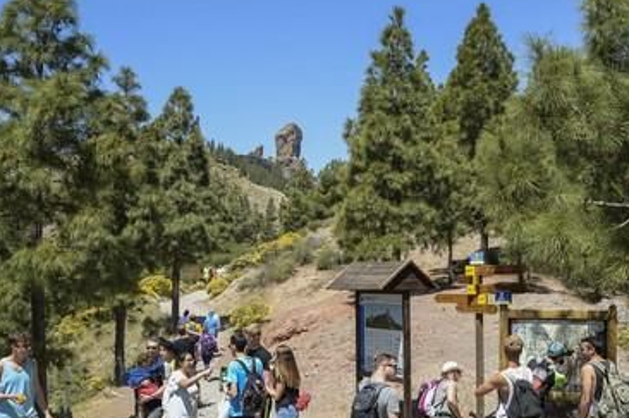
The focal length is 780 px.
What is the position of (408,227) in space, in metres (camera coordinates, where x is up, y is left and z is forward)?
(-0.61, -3.01, 24.79)

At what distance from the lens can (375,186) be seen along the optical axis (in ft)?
82.4

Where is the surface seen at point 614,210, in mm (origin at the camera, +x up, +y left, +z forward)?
(-16, -2859, 7270)

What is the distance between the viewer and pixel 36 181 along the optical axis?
1133 centimetres

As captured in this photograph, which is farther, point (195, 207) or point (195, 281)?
point (195, 281)

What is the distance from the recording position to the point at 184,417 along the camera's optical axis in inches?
332

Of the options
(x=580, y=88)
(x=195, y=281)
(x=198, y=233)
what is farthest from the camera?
(x=195, y=281)

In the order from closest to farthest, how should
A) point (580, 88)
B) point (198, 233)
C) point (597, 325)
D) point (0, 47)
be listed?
point (580, 88) → point (597, 325) → point (0, 47) → point (198, 233)

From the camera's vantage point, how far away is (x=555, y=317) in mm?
9279

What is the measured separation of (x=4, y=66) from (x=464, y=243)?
30259 mm

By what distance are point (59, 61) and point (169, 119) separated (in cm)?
1664

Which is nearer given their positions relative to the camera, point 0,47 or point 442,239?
point 0,47

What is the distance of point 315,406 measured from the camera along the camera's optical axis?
14492 mm

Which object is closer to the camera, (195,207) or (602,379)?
(602,379)

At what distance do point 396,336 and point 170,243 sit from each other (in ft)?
55.5

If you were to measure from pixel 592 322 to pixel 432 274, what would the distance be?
869 inches

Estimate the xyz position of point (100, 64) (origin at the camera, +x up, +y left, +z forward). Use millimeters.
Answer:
(2212, 3280, 12251)

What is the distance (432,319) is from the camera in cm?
2173

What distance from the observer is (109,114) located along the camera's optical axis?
39.7 feet

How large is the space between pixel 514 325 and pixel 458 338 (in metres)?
9.97

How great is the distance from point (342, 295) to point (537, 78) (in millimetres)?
17598

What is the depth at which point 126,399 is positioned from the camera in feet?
59.6

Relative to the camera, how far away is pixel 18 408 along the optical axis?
8.06 meters
